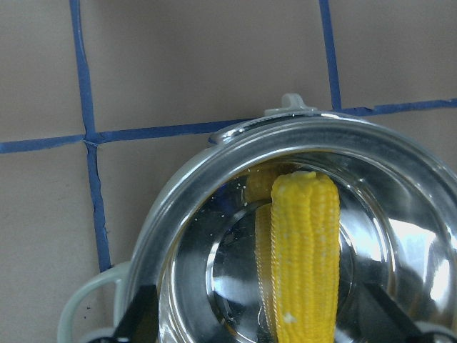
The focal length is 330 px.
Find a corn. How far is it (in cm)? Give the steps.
Pixel: (305, 205)
Edges: (271, 257), (338, 257)
Span in pixels = 338 - 271 = 67 px
Actual span ≈ 4.8 cm
Depth = focal length × actual span / span in pixels = 330 × 4.8 / 67 = 23.6 cm
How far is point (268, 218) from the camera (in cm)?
27.3
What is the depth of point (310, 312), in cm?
23.6
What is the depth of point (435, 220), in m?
0.230
